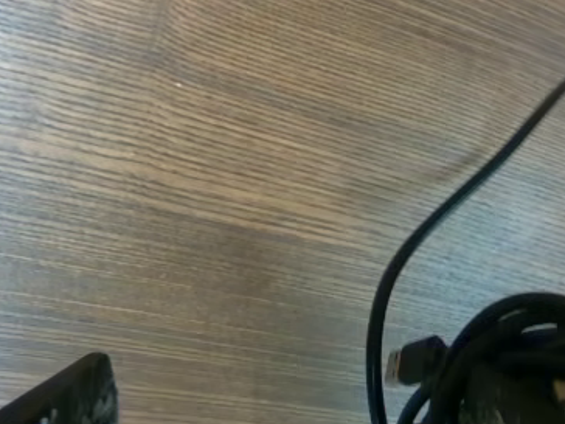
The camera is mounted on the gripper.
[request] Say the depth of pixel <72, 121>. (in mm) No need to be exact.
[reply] 196 mm
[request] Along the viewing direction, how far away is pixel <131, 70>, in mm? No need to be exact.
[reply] 197 mm
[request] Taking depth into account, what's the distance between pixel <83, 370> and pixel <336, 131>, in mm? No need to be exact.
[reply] 158 mm
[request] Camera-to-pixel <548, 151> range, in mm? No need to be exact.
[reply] 247 mm
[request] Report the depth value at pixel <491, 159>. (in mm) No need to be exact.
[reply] 240 mm
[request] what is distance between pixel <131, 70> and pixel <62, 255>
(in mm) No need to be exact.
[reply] 79 mm
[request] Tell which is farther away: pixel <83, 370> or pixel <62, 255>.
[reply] pixel <62, 255>
